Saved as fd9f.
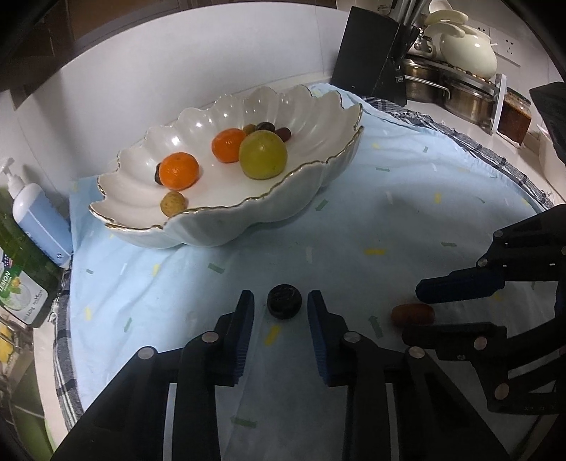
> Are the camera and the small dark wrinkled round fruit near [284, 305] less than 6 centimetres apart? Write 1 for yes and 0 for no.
0
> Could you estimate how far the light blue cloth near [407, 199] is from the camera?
17.8 centimetres
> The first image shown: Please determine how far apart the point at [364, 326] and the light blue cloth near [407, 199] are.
12.9 centimetres
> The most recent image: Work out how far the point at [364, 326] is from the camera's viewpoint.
11.9 centimetres
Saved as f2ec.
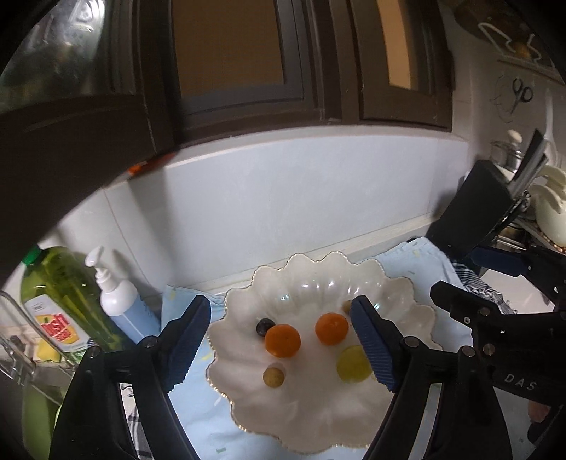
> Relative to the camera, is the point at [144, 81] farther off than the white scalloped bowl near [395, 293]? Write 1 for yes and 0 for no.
0
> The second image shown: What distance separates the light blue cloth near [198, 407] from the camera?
20.9 centimetres
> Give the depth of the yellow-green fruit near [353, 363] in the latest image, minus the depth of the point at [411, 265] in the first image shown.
7.3 centimetres
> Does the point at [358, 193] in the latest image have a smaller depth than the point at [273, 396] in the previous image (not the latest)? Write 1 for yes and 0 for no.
0
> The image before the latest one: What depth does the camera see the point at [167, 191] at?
23.0 centimetres
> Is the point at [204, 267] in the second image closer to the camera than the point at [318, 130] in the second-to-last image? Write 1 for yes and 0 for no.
0
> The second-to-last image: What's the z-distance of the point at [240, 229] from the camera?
13.8 centimetres
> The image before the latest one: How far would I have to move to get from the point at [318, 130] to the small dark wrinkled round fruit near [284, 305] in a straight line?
20.2 centimetres
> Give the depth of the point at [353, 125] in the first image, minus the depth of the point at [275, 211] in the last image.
-14.4 centimetres
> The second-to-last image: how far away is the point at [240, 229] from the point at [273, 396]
10.5 centimetres
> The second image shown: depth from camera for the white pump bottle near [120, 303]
21.8 centimetres
